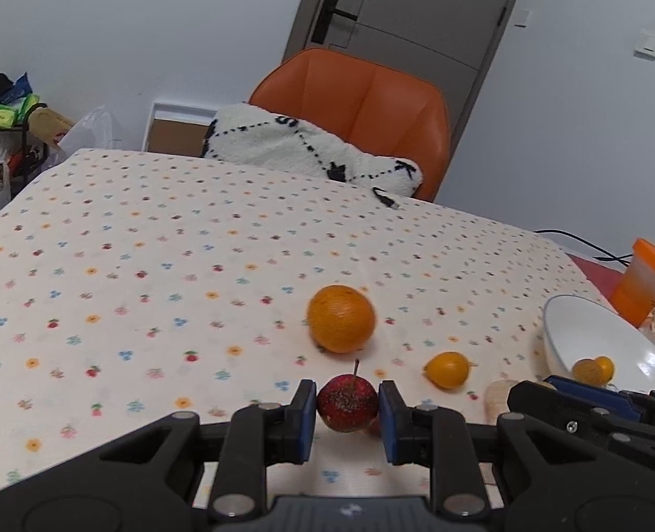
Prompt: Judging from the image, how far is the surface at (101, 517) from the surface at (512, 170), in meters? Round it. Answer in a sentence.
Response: The surface at (512, 170) lies at a distance from the surface at (101, 517) of about 1.6 meters.

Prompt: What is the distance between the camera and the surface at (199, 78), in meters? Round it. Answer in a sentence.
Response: The surface at (199, 78) has a depth from the camera of 1.4 meters.

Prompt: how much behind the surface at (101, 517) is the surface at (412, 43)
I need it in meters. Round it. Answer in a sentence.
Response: How much farther the surface at (412, 43) is than the surface at (101, 517) from the camera: 1.4 meters.

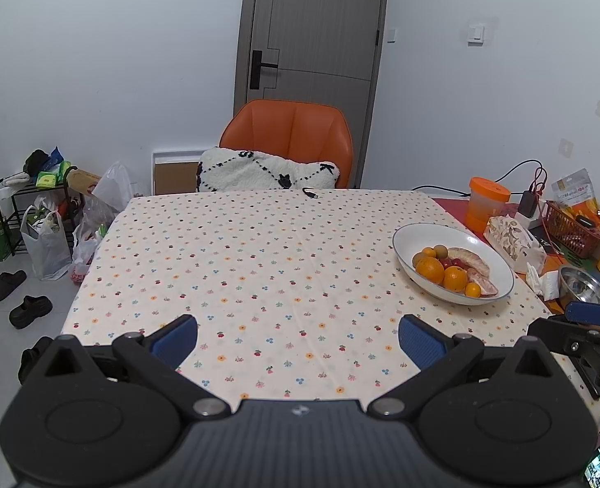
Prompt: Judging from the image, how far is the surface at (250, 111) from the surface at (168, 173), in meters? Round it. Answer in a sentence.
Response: The surface at (168, 173) lies at a distance from the surface at (250, 111) of about 0.8 meters.

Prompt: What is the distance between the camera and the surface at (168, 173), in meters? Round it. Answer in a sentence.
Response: The surface at (168, 173) has a depth from the camera of 1.6 meters.

